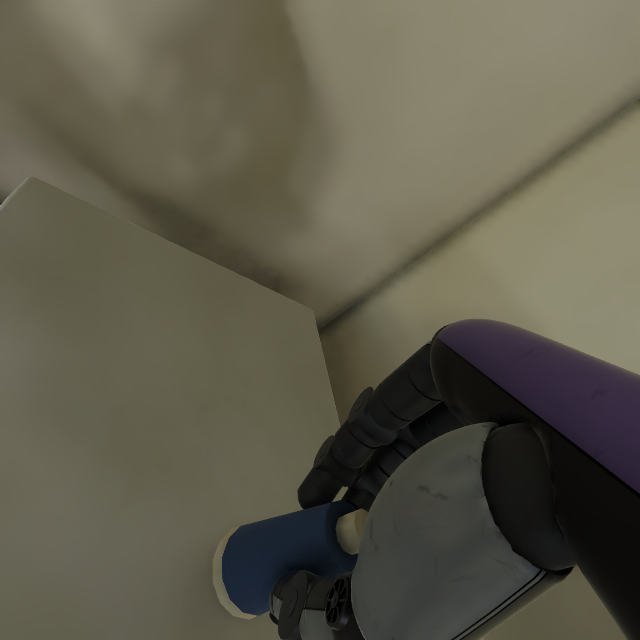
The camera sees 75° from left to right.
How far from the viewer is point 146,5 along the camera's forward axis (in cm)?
41.8

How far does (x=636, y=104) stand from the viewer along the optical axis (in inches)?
21.45

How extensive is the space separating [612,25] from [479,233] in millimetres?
276

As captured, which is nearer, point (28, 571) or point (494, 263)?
point (28, 571)

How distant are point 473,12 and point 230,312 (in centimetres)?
43.1

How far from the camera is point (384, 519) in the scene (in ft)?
0.438

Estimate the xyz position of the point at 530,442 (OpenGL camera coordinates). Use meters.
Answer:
(0.058, -0.034, -0.115)

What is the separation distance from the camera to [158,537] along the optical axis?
313mm

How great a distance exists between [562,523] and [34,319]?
372 mm

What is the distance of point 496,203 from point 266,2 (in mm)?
417

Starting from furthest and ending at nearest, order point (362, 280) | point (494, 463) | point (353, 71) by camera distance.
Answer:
1. point (362, 280)
2. point (353, 71)
3. point (494, 463)

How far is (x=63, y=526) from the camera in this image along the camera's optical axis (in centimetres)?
27.4

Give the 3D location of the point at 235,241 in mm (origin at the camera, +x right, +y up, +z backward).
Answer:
(-131, 121, -646)

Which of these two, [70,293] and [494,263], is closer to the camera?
[70,293]

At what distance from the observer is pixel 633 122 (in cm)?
53.7

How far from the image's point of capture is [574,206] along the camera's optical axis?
1.795ft

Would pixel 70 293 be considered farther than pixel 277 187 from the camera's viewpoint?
No

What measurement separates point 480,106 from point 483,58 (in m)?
0.056

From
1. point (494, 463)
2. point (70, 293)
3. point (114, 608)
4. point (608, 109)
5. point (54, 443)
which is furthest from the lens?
point (608, 109)

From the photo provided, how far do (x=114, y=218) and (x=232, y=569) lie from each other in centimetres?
37.1

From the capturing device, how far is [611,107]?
1.804 ft

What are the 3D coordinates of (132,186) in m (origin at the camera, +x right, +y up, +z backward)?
(-0.251, 0.179, -0.560)

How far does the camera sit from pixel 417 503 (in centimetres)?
12.4
